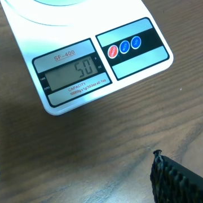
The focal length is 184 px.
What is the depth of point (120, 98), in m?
0.201
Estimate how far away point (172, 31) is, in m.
0.230
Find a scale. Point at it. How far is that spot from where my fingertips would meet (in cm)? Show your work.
Where the fingertips would meet: pixel (73, 166), depth ≈ 9.5 cm
Scale: pixel (130, 56), depth ≈ 19.8 cm
Forward = object depth - fingertip depth = 19.8 - 9.5 = 10.3 cm
Right of the fingertips ≈ 6.1 cm
Down from the fingertips ≈ -8.3 cm
Straight-line distance = sqrt(forward^2 + right^2 + down^2) = sqrt(10.3^2 + 6.1^2 + (-8.3)^2) = 14.6 cm
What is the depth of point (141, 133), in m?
0.191
